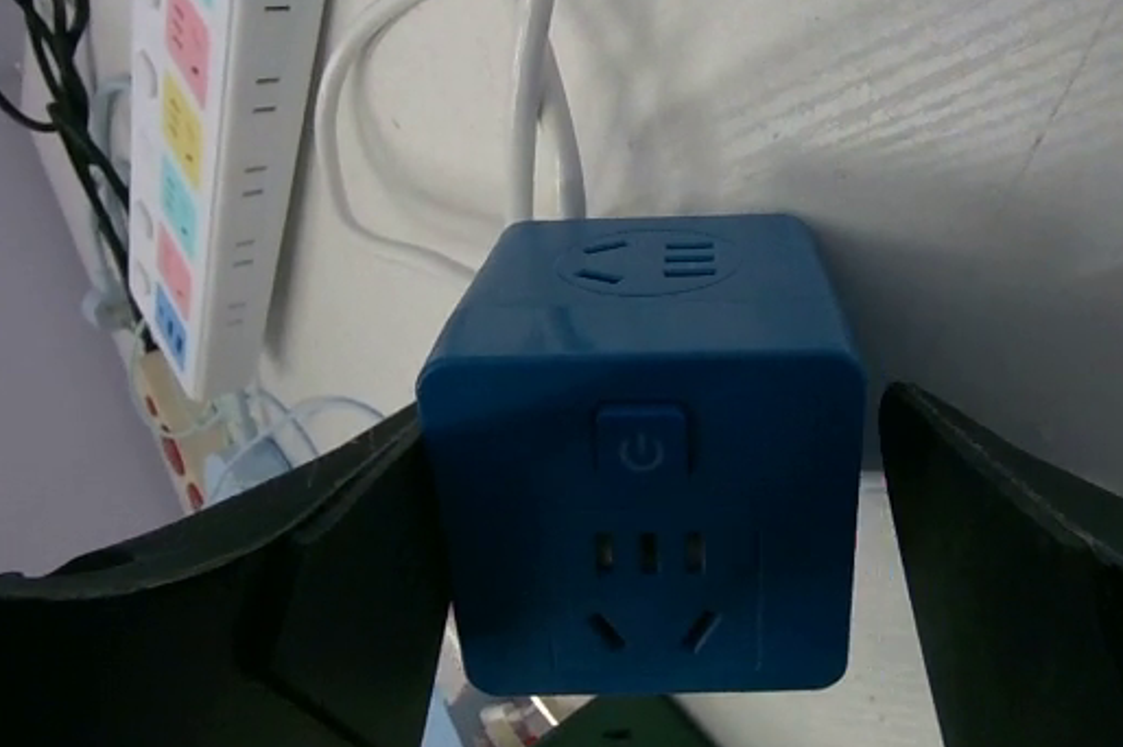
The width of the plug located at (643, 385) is 0.055 metres.
